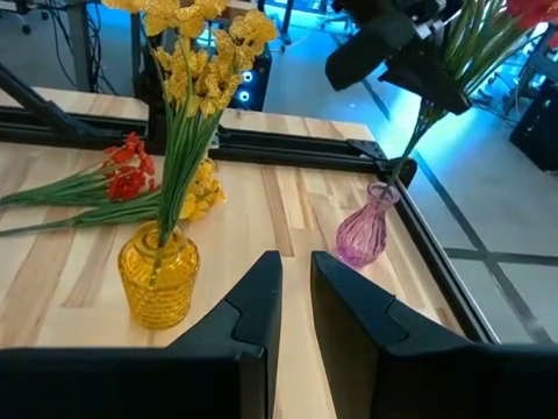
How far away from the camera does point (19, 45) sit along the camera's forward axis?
258.8 cm

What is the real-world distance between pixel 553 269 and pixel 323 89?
81.31 inches

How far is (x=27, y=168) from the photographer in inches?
19.76

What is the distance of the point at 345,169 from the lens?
658 millimetres

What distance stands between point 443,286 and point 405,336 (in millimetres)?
470

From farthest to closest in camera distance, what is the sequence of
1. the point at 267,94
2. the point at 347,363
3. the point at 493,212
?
the point at 267,94 > the point at 493,212 > the point at 347,363

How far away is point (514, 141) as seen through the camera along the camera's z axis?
3.018 metres

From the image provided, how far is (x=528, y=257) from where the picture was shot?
6.440 ft

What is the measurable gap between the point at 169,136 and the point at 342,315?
0.810 ft

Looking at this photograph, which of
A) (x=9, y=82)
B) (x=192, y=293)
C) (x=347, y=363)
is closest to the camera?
(x=347, y=363)

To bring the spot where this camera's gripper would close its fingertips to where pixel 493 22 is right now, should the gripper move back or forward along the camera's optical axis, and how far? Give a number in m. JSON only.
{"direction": "forward", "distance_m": 0.174}

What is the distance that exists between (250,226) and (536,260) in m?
2.003

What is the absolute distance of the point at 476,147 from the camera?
9.414 ft

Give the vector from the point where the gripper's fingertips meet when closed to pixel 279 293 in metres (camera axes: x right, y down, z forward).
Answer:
(-0.007, 0.000, -0.030)

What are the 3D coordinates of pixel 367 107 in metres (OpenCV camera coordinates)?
(0.713, -0.820, 3.042)

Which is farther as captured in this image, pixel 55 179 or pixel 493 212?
pixel 493 212

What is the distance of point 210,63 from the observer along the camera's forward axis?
273mm

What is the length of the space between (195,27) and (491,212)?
7.704 feet

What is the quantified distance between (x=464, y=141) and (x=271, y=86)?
60.77 inches

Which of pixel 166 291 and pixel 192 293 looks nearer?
pixel 166 291

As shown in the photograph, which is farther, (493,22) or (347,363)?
(493,22)

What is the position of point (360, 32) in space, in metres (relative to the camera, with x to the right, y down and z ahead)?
(0.058, -0.125, 0.265)

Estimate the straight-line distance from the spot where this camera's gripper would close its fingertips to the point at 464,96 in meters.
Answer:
0.286

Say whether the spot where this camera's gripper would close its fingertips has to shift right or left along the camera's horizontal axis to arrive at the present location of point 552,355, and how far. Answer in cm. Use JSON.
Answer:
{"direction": "right", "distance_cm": 1.9}

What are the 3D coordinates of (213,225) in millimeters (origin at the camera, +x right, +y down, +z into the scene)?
(-87, 20, 495)

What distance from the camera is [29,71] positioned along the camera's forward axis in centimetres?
233.4

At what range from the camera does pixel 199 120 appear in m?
0.289
